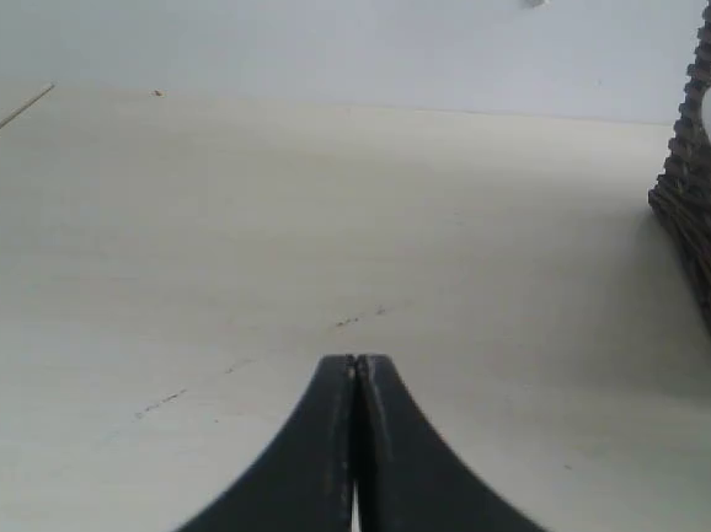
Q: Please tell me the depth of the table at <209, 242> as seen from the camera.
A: 44.8 cm.
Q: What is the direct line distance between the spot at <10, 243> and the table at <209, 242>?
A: 14.1 cm.
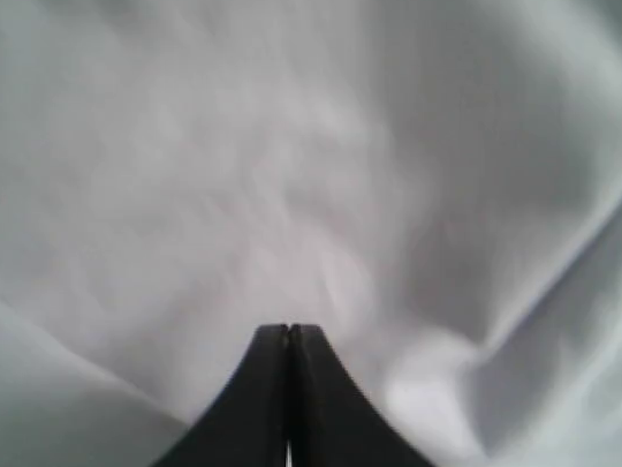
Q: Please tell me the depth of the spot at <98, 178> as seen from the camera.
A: 14.6 cm.
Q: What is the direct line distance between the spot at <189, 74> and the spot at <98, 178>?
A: 3.6 cm.
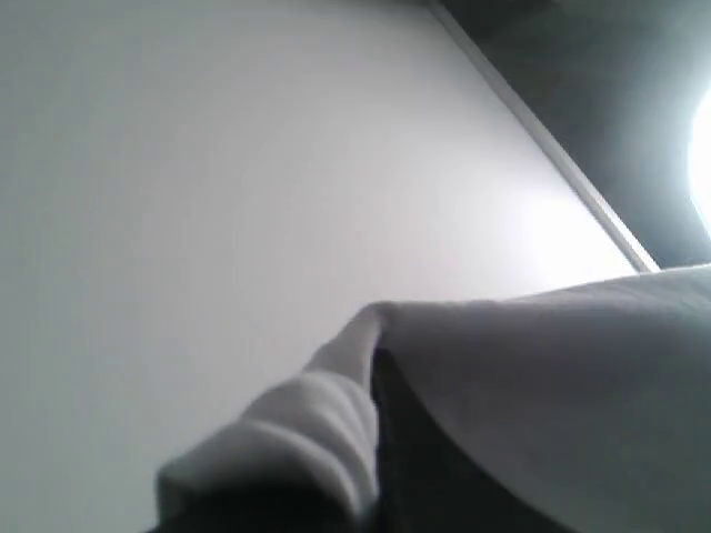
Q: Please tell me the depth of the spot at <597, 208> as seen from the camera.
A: 140.3 cm.
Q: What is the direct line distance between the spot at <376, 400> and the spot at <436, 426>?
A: 1.3 cm.
